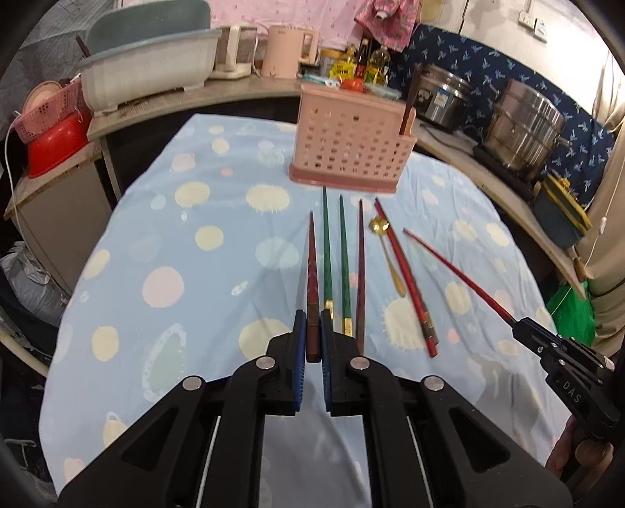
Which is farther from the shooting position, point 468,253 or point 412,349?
point 468,253

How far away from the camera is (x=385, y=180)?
1.245ft

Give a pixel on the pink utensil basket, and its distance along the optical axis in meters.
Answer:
(347, 144), 0.324 meters

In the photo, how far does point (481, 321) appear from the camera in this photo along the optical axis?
249 millimetres

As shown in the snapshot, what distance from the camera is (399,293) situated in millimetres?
258

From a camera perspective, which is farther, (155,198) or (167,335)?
(155,198)

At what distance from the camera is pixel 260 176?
356 mm

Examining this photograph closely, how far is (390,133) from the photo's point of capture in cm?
30.8

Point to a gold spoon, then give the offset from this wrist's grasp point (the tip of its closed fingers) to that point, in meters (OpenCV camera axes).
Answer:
[386, 250], offset (0.095, -0.039, 0.170)

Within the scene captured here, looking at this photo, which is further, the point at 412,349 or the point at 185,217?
the point at 185,217

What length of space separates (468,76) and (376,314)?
4.136 ft

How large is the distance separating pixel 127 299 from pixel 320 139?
0.31 m

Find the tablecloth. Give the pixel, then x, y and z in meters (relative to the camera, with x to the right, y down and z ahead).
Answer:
(187, 273), at (-0.128, 0.021, 0.222)

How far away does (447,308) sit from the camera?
0.26m

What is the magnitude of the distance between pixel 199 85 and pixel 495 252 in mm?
841

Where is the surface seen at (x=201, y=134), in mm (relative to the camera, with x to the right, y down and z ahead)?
(-229, -245, 414)

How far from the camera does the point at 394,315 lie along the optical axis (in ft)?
0.78

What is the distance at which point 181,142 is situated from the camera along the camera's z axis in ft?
1.26

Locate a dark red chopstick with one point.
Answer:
[312,269]

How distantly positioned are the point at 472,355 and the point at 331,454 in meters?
0.19

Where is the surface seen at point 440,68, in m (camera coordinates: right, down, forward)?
(0.511, -0.742, 0.648)
